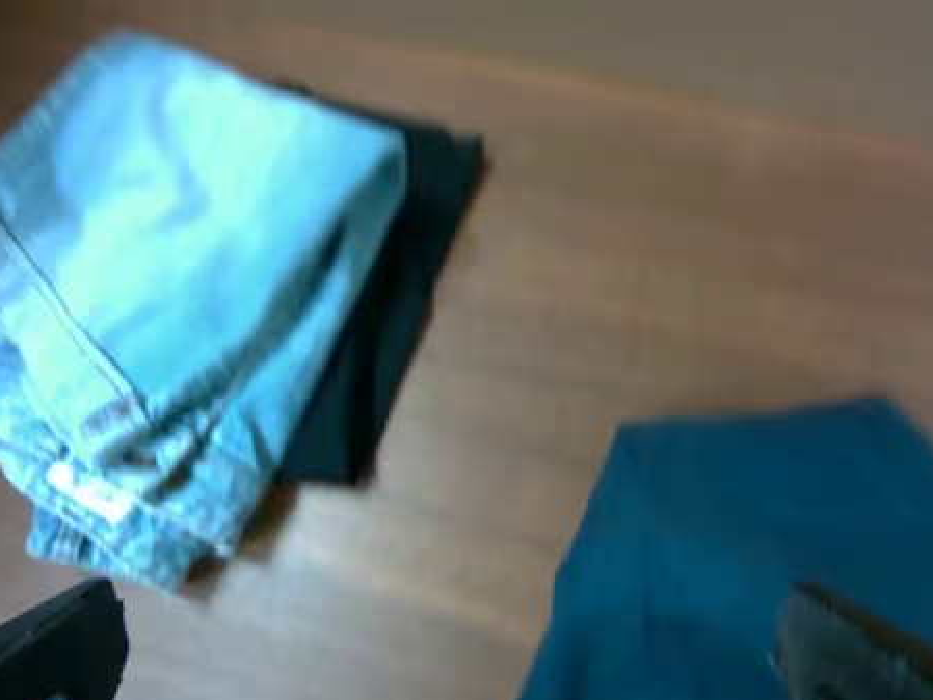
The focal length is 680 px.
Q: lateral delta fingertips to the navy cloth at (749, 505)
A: right: 15.4 centimetres
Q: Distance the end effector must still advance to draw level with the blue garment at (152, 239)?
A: 30.4 centimetres
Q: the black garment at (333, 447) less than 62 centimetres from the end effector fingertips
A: yes
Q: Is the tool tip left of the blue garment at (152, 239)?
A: no
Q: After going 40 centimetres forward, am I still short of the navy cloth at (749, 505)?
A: no
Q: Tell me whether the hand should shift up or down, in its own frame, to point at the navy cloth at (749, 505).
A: down
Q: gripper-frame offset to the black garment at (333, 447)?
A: left: 6.7 centimetres / down: 12.6 centimetres / forward: 24.4 centimetres
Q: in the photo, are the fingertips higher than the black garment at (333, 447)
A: no
